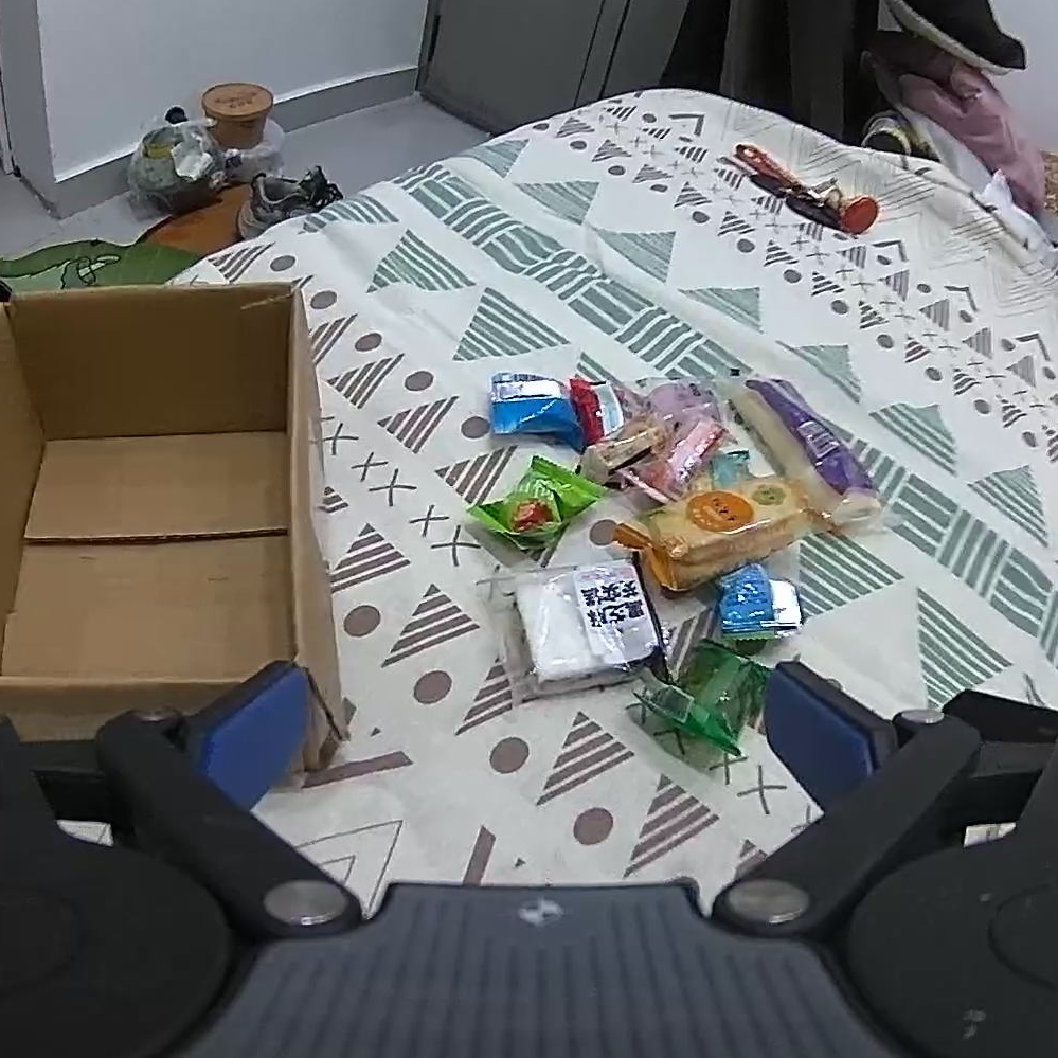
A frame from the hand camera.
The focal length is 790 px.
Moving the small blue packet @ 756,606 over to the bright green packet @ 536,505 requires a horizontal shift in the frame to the left.
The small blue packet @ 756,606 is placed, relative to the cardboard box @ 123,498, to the right in this shot.
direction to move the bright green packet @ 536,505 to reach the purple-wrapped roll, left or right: right
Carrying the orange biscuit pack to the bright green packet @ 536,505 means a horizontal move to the left in the frame.
